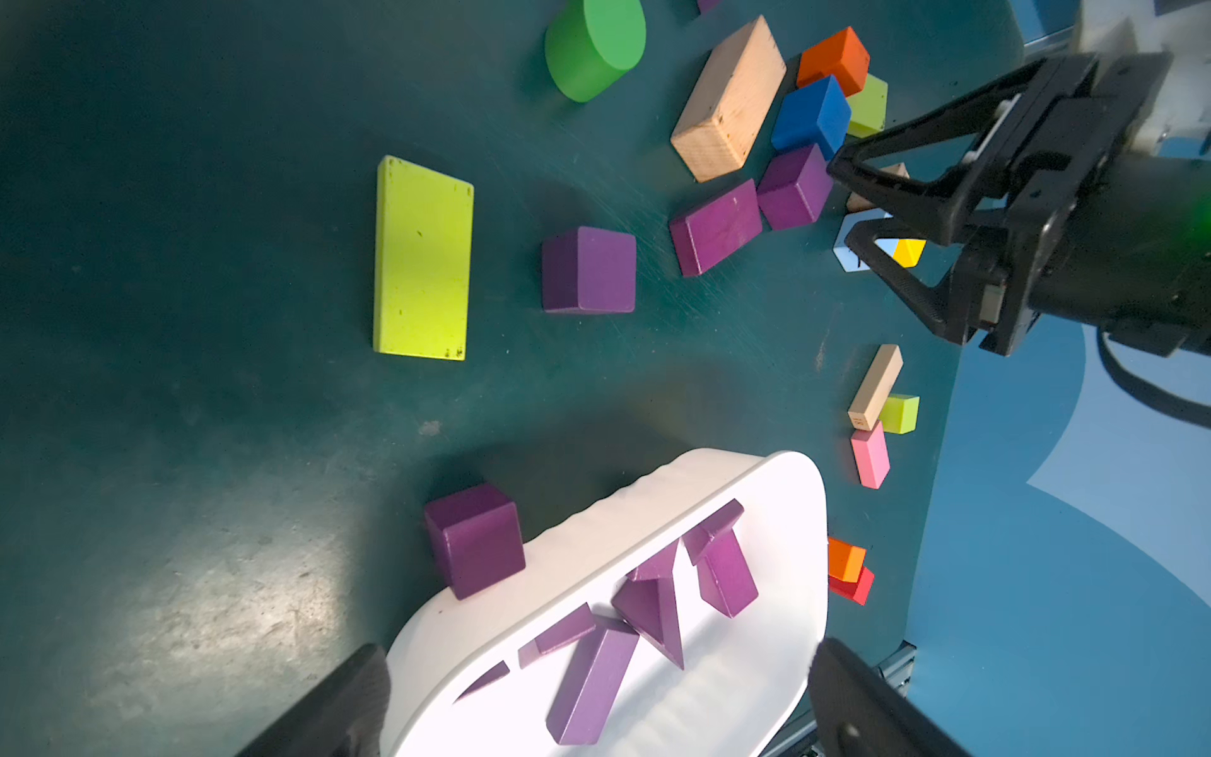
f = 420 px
Input: Any idea how wide the cube is in inches?
Output: 1.3
Input: Which sits closer to the camera, the cube or the white storage bin, in this frame?
Output: cube
